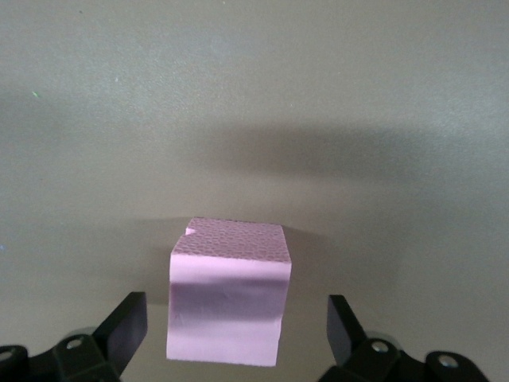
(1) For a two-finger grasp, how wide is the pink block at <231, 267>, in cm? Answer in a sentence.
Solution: The pink block at <231, 267> is roughly 5.8 centimeters across.
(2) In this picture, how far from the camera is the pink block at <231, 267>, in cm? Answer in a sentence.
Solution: The distance from the camera to the pink block at <231, 267> is 15.3 centimeters.
